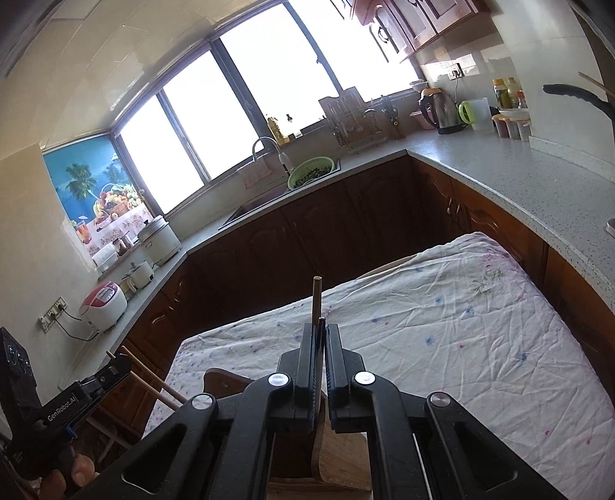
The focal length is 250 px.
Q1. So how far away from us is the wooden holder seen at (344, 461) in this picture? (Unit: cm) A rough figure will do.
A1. It's 14 cm away.

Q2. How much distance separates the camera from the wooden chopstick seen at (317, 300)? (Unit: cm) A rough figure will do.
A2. It's roughly 14 cm from the lens.

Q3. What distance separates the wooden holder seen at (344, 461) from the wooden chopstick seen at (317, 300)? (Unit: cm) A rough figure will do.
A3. Approximately 14 cm.

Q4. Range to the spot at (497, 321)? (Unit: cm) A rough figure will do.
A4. About 25 cm.

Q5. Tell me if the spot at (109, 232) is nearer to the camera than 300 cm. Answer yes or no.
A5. yes

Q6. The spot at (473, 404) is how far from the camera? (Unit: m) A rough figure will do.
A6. Looks like 0.18 m.

